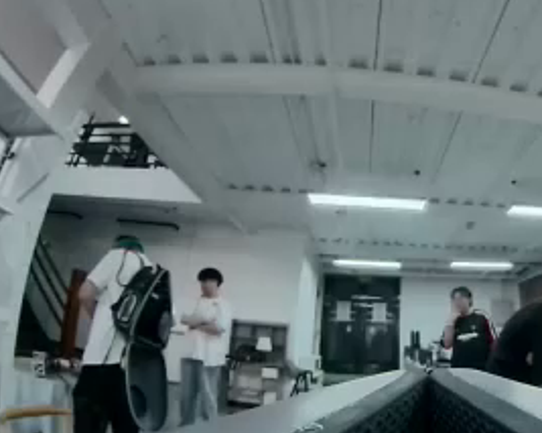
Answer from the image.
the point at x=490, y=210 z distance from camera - 3.26 m
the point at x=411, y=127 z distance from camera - 2.36 m
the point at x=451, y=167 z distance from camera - 2.71 m
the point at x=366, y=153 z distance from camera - 2.88 m
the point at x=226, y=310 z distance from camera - 3.27 m
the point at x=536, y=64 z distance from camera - 1.36 m
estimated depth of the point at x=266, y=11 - 1.80 m
